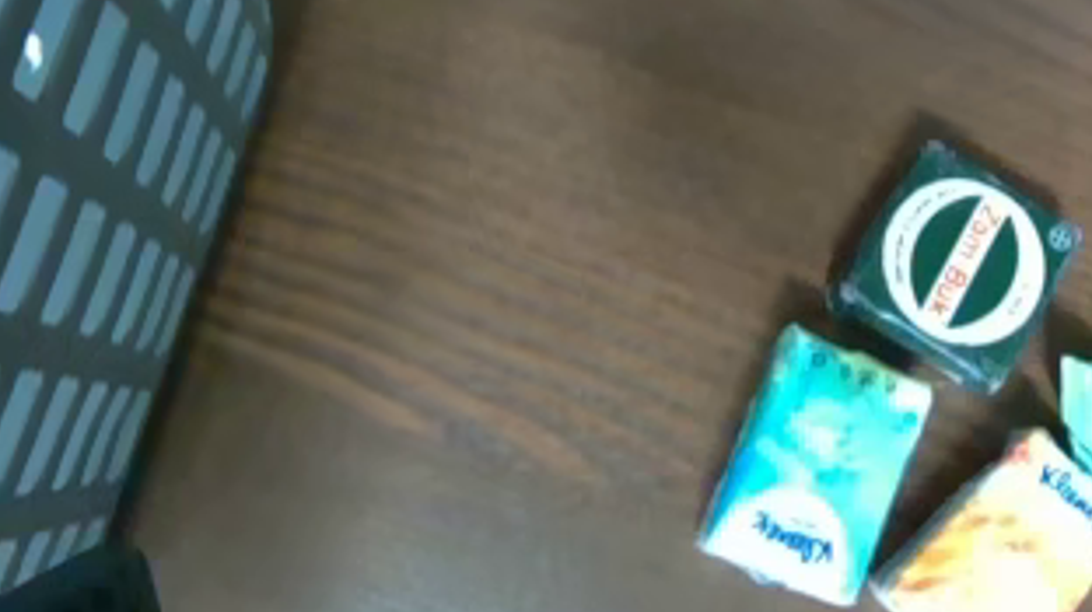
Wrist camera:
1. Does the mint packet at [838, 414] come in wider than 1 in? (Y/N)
Y
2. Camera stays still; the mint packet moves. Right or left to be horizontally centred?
left
